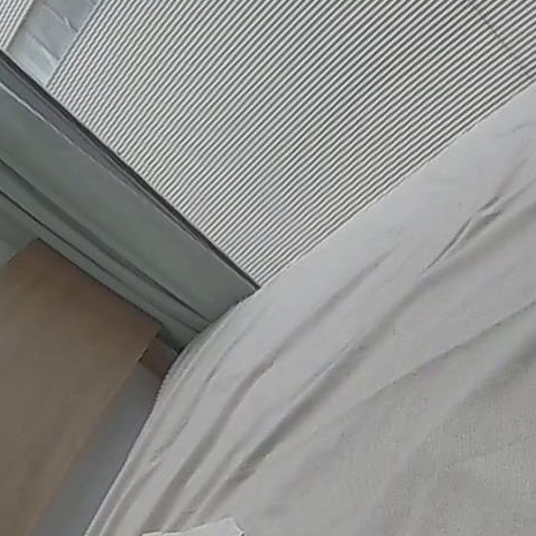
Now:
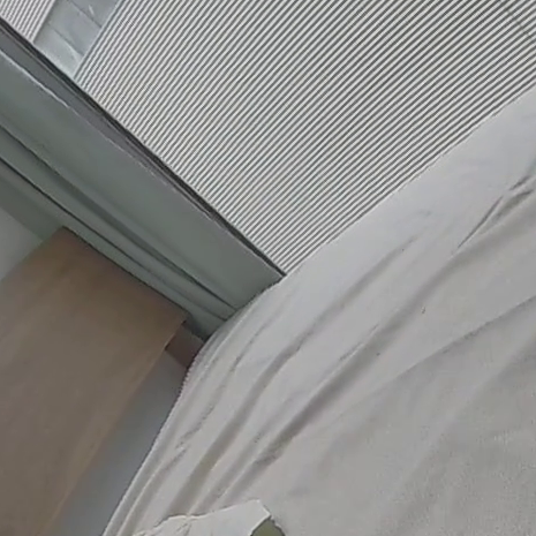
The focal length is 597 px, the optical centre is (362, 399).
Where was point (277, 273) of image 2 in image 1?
[250, 286]
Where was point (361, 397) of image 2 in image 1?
[332, 416]
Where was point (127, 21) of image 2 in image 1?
[103, 26]
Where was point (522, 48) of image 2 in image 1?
[495, 64]
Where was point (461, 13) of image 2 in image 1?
[435, 29]
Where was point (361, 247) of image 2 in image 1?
[334, 262]
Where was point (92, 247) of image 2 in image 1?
[66, 258]
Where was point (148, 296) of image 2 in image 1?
[122, 308]
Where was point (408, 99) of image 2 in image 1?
[381, 114]
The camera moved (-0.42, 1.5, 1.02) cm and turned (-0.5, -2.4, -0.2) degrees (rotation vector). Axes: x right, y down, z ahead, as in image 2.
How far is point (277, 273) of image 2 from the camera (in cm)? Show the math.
In image 1: (250, 286)
Lens distortion: small
Without the rotation = (250, 286) rotated by (0.5, 2.4, 0.2) degrees = (276, 281)
Shift in y = 281 - 273 = 8 px, too small to triangulate
Depth by eye ~ 139.9 cm
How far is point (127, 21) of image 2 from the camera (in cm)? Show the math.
In image 1: (103, 26)
Lens distortion: too large to triangulate
Depth by eye ~ 112.6 cm
